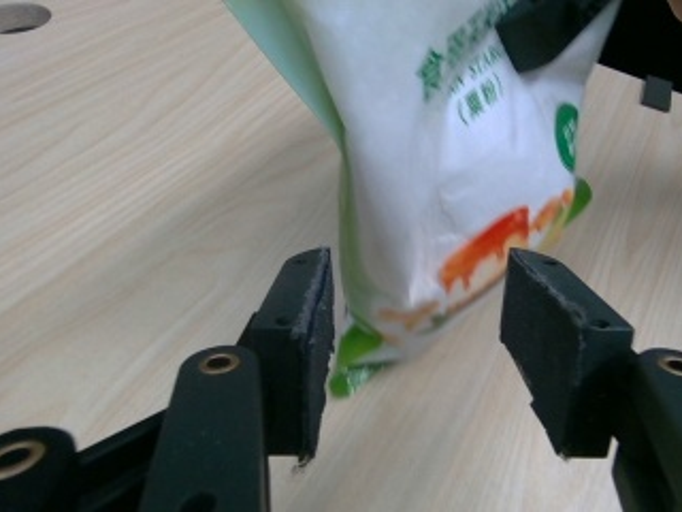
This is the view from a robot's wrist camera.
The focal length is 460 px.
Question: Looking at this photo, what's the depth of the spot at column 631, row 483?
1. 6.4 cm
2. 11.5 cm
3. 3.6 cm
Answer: 1.

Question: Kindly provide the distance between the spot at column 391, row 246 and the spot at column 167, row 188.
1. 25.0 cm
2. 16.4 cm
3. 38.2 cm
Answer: 2.

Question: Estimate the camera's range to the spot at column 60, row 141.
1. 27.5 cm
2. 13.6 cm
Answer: 1.

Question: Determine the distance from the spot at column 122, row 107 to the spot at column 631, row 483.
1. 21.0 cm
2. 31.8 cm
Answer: 2.

